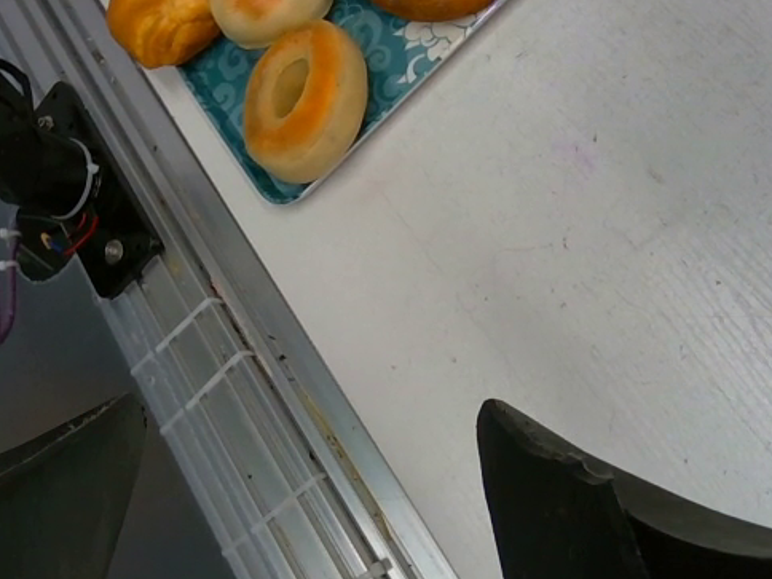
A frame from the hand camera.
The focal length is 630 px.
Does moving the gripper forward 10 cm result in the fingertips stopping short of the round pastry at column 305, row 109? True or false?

True

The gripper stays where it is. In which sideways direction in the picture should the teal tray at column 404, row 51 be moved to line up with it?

left

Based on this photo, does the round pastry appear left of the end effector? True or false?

True

